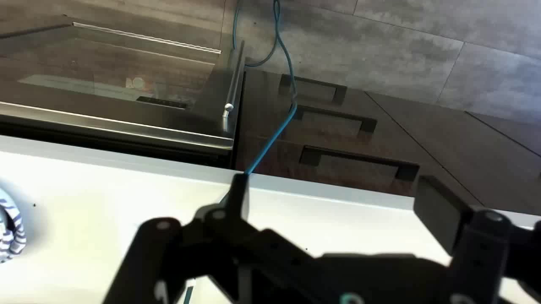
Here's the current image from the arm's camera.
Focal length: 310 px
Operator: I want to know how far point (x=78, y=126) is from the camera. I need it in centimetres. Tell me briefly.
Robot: Depth: 41.0 cm.
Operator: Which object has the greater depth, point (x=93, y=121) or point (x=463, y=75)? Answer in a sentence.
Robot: Point (x=463, y=75) is further.
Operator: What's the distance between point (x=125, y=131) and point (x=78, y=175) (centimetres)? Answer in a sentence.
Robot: The distance is about 8.0 cm.
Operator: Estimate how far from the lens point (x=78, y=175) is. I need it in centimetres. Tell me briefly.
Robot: Roughly 40.1 cm.
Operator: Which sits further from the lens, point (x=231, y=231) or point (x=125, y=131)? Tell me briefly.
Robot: Looks like point (x=125, y=131).
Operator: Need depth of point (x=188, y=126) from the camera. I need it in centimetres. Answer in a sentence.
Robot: It's roughly 44.9 cm from the lens.
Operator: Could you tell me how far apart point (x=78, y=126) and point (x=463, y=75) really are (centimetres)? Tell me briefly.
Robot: Straight line: 137.0 cm.
